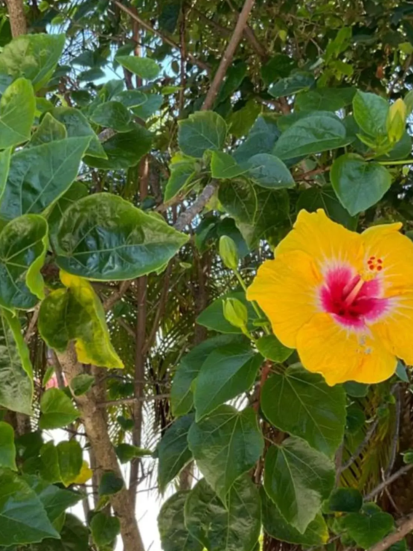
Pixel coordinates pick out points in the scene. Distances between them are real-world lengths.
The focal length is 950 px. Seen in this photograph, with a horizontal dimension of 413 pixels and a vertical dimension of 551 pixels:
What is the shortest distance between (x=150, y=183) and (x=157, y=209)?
28.2 inches

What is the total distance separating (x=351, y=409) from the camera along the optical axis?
983mm

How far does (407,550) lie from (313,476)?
44 centimetres

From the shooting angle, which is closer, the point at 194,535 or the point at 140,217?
the point at 140,217

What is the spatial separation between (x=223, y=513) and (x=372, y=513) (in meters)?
0.26

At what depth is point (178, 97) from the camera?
1473 mm

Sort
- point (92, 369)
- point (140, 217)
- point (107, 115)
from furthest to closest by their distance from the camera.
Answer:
point (92, 369) → point (107, 115) → point (140, 217)

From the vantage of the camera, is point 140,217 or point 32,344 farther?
point 32,344

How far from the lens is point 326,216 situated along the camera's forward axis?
2.31 ft

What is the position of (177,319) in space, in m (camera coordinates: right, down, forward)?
(-0.06, 0.09, 1.87)

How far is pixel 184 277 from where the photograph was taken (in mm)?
1758

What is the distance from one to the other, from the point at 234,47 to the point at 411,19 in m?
0.57

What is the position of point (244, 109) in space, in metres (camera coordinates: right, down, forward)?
(0.04, -0.20, 1.18)

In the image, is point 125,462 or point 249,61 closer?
point 125,462

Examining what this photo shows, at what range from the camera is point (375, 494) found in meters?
1.16

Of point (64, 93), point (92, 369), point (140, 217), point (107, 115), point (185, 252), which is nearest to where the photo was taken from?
point (140, 217)

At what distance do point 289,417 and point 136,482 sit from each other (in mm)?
859

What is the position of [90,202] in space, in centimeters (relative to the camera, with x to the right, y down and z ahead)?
(-8, -5, 62)

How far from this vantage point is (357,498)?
1033 millimetres

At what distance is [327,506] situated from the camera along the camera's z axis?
100cm

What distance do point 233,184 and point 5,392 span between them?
0.24 m

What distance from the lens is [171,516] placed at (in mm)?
928

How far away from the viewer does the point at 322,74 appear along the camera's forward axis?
4.46 feet
